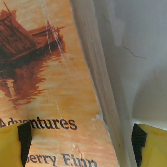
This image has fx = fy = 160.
what in-plane offset gets the end effector aligned with the orange paperback at x=22, y=77 in the wrist cam view 3.1cm left, then 3.3cm up
depth of the orange paperback at x=22, y=77 about 8.4cm
